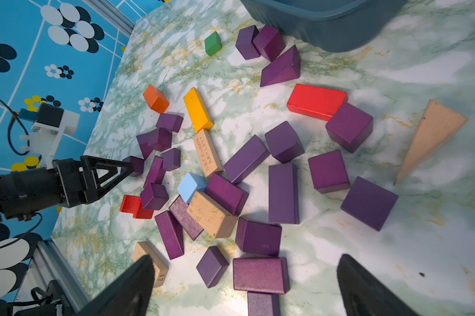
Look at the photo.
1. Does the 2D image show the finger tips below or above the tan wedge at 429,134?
The finger tips appear below the tan wedge at 429,134 in the 2D image.
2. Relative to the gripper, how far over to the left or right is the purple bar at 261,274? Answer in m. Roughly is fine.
Lining my fingers up with the purple bar at 261,274 takes a sideways move of 0.02 m right.
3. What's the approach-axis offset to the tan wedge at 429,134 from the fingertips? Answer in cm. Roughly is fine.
Looking down the gripper's axis, the fingertips are behind the tan wedge at 429,134 by 7 cm.
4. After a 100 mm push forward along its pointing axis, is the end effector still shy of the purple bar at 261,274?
no
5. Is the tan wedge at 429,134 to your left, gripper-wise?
no
